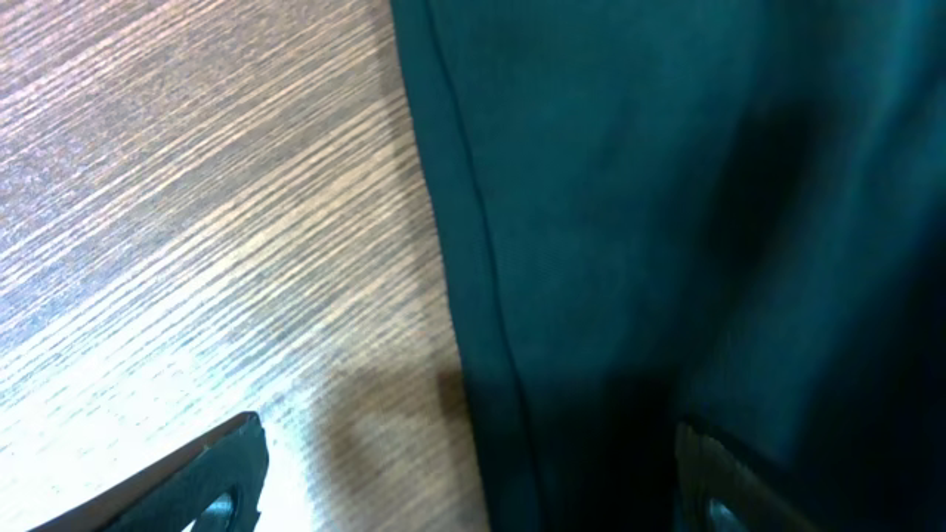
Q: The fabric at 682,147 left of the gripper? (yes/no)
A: no
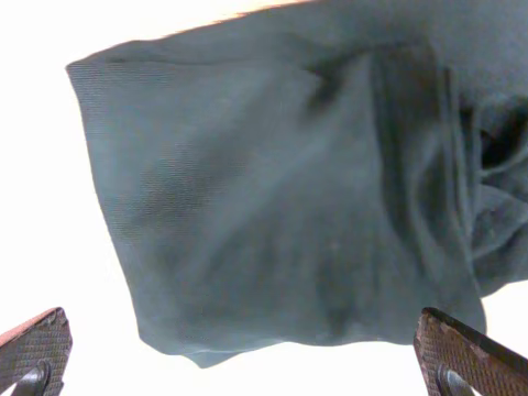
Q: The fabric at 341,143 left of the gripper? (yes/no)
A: no
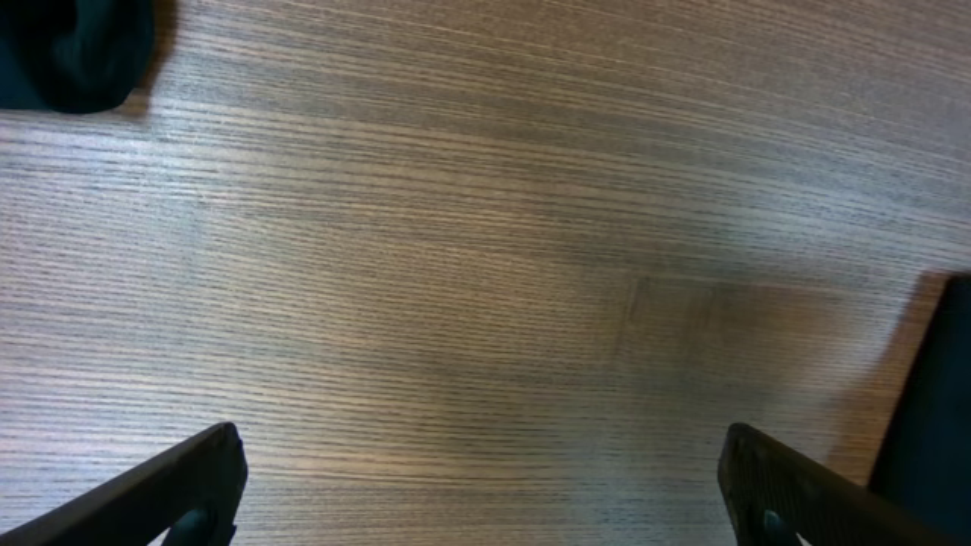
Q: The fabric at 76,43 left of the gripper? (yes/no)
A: yes
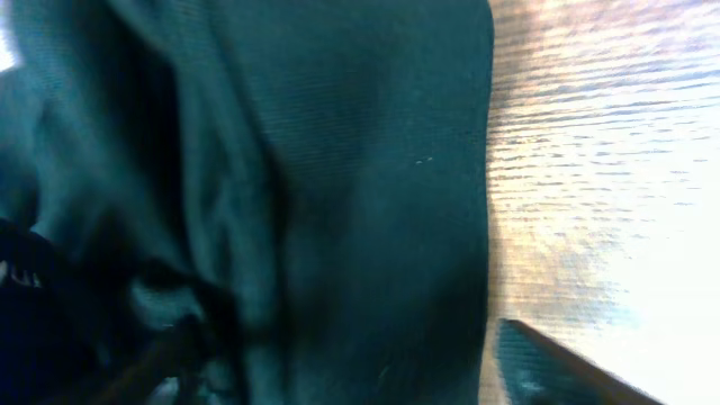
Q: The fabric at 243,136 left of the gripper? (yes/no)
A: yes
